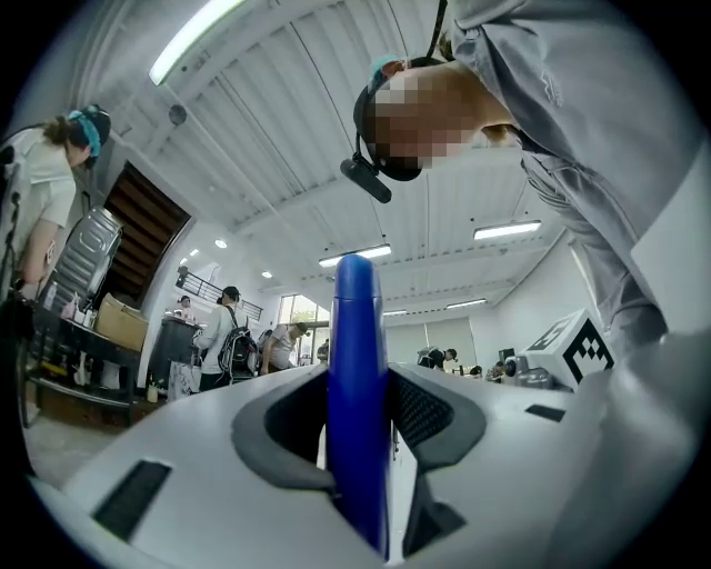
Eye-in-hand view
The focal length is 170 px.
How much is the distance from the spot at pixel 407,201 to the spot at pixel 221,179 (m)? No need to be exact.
2.4 m
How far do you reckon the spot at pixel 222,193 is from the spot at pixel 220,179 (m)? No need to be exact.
0.2 m
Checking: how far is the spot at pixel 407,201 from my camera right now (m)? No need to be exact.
2.0 m
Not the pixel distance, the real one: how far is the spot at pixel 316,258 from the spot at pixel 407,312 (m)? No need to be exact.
3.6 m
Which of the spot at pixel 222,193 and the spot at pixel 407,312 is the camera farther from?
the spot at pixel 407,312
